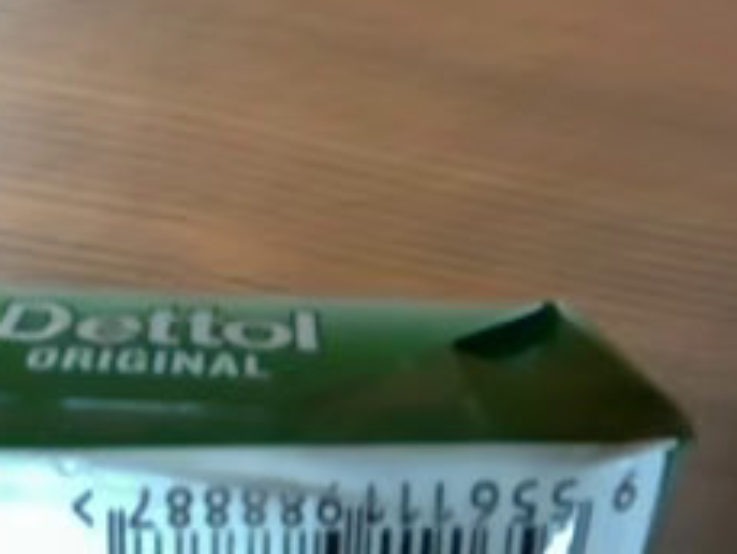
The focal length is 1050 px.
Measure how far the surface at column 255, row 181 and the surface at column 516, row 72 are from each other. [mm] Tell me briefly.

roughly 56 millimeters

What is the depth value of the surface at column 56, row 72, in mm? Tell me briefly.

I'd estimate 205 millimeters.

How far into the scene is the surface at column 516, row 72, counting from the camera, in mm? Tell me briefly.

Approximately 221 millimeters.

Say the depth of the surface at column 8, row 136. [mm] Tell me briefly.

The surface at column 8, row 136 sits about 205 millimeters away.

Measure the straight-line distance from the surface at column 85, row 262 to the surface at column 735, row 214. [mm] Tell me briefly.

It comes to 134 millimeters.

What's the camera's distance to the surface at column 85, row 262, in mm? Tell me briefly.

210 millimeters.

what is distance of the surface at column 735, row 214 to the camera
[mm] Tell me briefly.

It's 232 millimeters away.

